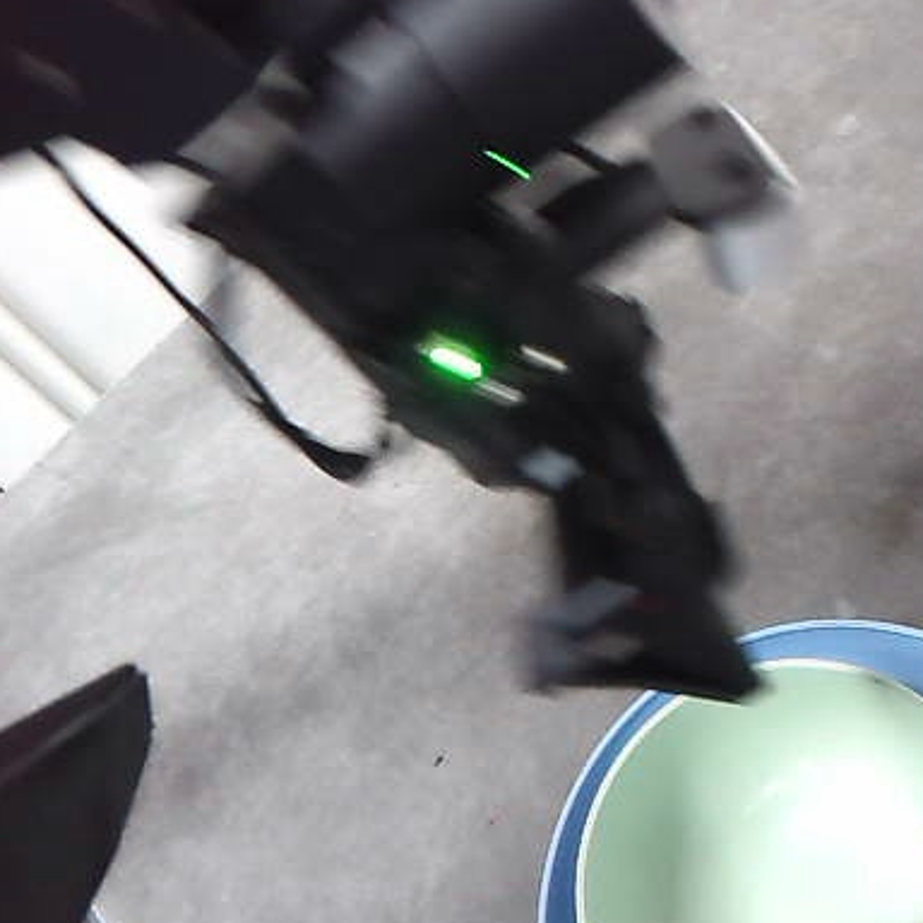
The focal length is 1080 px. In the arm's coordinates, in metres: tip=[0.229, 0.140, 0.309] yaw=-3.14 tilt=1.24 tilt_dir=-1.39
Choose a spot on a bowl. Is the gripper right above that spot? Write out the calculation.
Bowl: pixel (794, 849)
Spot straight below the gripper: below the picture
Offset right in the picture ≈ -0.039 m
Offset up in the picture ≈ 0.115 m
Picture right, in the arm's axes = (cos(yaw), sin(yaw)) = (cos(-3.14), sin(-3.14)) = (-1.000, -0.002)
Picture up, in the arm's axes = (-sin(yaw), cos(yaw)) = (0.002, -1.000)
Move = offset right × picture right + offset up × picture up = -0.039 × (-1.000, -0.002) + 0.115 × (0.002, -1.000) = (0.039, -0.115) m
Target = tip + move = (0.229, 0.140) + (0.039, -0.115) = (0.268, 0.025) m
Length of the move = √(0.039² + (-0.115)²) = 0.121 m
Lined up (within 0.02 m)? 0.121 ≥ 0.02, so no
